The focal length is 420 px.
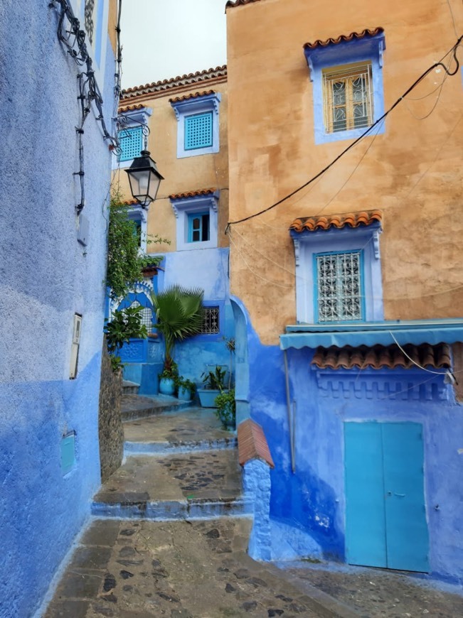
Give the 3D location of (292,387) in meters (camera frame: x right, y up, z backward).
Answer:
(1.15, -1.47, -7.89)

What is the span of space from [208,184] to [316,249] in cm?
731

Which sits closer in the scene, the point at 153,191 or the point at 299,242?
the point at 153,191

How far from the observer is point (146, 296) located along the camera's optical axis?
14523mm

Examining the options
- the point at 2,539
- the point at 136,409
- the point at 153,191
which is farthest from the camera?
the point at 136,409

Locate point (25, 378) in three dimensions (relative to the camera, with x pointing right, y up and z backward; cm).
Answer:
(-174, -59, -357)

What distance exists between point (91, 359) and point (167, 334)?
26.2 feet

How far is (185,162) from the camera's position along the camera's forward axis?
48.5ft

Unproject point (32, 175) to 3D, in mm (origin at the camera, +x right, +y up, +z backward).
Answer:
(-1707, 1149, -3613)

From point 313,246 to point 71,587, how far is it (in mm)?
6577

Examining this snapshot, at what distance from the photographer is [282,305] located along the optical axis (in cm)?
828

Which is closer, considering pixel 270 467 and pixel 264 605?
pixel 264 605

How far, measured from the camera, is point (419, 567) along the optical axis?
22.7 feet

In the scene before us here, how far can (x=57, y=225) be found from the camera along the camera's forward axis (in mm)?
4234

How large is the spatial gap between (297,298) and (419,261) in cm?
231

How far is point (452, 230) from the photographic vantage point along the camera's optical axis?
7602 mm

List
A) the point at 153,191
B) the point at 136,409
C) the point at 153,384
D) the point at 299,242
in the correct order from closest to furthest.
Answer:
1. the point at 153,191
2. the point at 299,242
3. the point at 136,409
4. the point at 153,384

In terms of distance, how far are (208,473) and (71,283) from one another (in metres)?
3.84

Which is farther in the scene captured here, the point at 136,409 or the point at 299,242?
the point at 136,409

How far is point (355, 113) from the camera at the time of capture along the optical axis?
8500mm

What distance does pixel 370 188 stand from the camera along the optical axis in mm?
8102

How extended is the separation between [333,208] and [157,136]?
9356 mm

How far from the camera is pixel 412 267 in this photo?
7.73 meters
